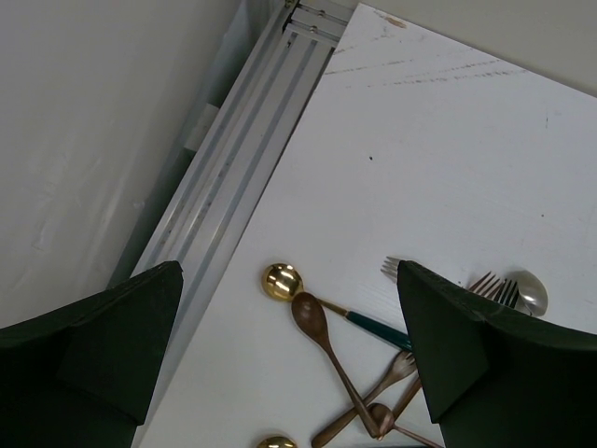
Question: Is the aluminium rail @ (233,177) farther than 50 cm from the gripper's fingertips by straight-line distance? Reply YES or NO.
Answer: NO.

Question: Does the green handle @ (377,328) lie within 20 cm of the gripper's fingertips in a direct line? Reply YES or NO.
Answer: NO.

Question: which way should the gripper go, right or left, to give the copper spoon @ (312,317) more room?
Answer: left

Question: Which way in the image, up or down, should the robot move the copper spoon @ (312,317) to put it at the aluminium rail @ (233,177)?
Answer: up

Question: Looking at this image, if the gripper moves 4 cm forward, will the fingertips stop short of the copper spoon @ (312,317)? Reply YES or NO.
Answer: YES.

